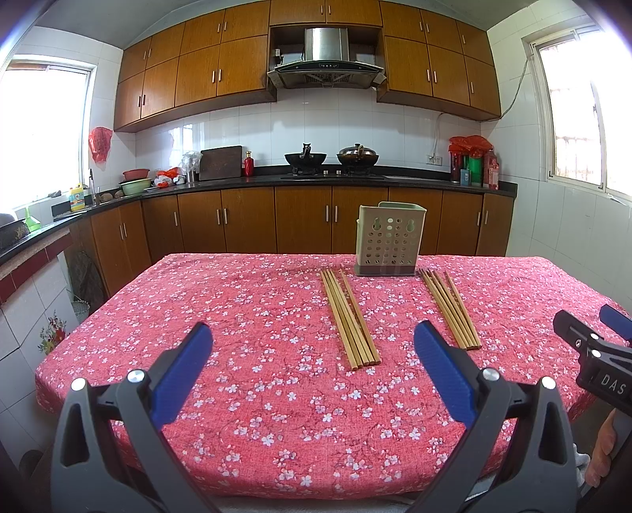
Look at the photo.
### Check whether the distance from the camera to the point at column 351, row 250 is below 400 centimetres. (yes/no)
Yes

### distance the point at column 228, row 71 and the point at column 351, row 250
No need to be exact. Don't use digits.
One hundred seventy-one centimetres

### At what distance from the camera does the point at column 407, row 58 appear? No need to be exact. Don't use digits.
One hundred thirty-two centimetres

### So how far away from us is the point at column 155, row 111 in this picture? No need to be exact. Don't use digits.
One hundred forty-nine centimetres

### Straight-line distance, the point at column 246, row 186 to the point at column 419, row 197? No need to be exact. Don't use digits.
One hundred eighteen centimetres

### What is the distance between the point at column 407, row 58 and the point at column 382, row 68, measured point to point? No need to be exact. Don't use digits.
Thirty-one centimetres

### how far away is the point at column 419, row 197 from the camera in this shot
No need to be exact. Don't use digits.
One hundred fifty-three centimetres

